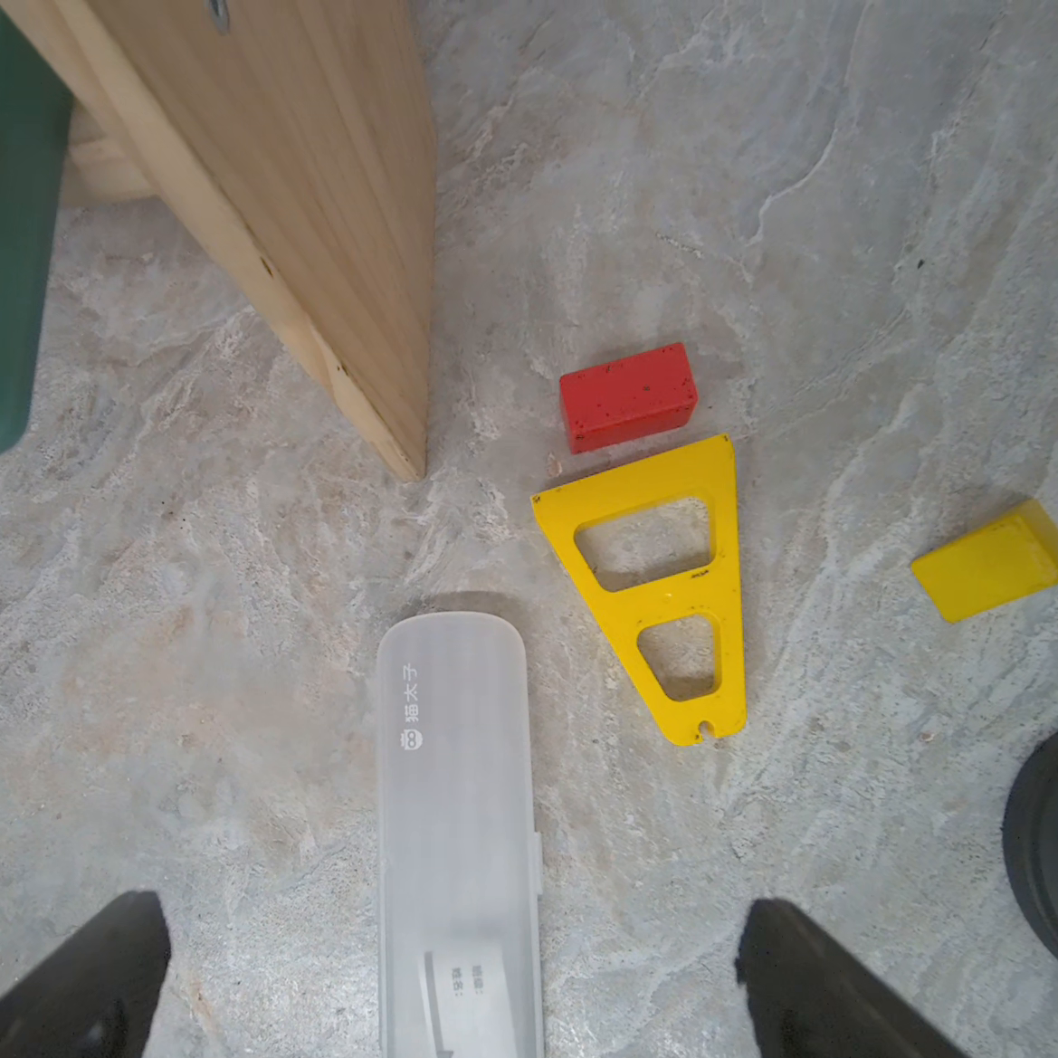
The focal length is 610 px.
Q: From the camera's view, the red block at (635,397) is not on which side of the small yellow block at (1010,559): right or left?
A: right
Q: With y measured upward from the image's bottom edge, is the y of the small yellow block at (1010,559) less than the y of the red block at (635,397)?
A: yes
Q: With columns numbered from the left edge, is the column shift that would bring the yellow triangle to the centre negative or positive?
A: negative
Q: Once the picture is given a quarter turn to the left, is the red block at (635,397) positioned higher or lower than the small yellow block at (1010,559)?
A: lower
